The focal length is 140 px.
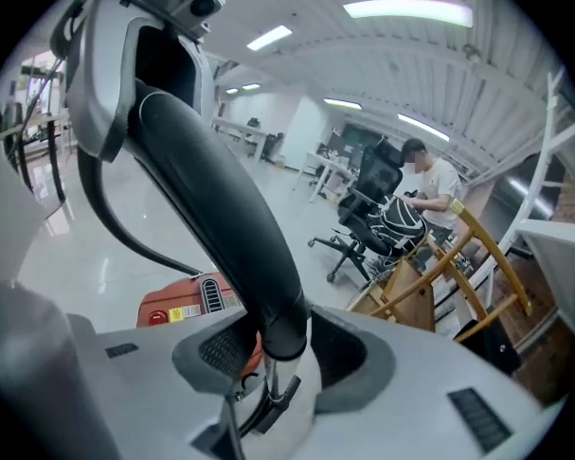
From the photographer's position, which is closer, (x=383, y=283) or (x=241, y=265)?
(x=241, y=265)

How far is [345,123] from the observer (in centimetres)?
413.9

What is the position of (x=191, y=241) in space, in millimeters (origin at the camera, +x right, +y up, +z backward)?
(-622, -73, -826)

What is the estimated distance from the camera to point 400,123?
9.108 feet

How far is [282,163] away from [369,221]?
12.714 feet

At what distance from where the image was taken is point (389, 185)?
1112 mm

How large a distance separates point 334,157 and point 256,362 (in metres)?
3.111

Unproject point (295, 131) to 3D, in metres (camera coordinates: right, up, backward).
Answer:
(0.233, 2.933, -3.794)

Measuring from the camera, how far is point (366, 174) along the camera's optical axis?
3.452 ft

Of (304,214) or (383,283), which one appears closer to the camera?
(383,283)

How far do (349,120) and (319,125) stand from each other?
1.154 metres

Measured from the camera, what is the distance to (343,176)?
308.0 cm

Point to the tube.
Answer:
[228, 209]

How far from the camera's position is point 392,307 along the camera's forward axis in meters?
0.357

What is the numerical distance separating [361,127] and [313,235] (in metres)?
4.793

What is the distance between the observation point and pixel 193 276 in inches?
10.03

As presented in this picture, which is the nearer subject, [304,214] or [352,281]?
[352,281]

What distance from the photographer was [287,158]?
14.025 ft
